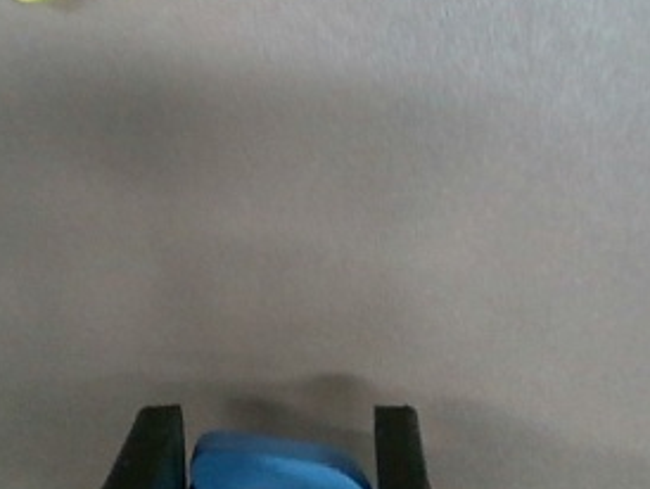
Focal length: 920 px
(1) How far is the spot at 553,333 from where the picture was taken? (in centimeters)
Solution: Looking through the camera, the spot at 553,333 is about 17.5cm away.
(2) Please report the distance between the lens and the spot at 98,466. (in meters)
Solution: The camera sees the spot at 98,466 at a depth of 0.180m.
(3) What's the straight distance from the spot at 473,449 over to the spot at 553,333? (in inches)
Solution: From the spot at 473,449 to the spot at 553,333 it is 1.1in.
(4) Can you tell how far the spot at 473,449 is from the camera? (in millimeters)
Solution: Seen from the camera, the spot at 473,449 lies at a depth of 179mm.
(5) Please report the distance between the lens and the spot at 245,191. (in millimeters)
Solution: In this image, the depth of the spot at 245,191 is roughly 169mm.
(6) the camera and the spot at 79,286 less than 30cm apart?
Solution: yes
